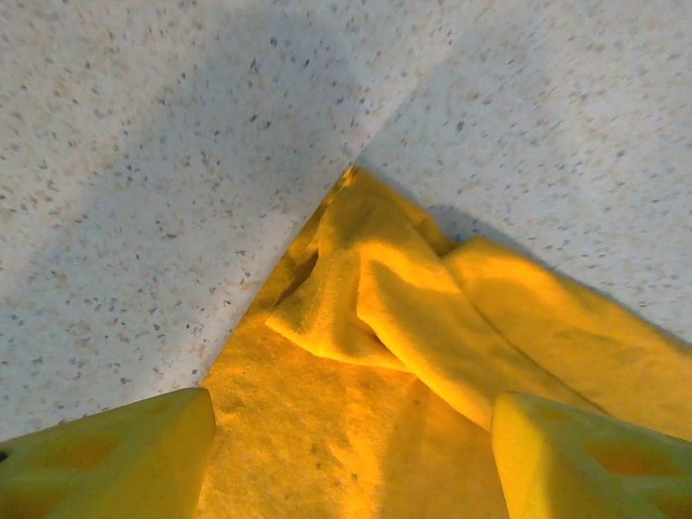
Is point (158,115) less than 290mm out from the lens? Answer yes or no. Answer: yes
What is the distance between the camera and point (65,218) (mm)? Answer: around 171mm
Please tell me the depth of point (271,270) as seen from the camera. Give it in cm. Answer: around 18.4cm
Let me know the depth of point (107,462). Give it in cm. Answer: around 6.2cm
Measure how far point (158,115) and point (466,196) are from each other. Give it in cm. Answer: around 14.7cm
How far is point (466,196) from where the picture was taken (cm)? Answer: around 20.7cm
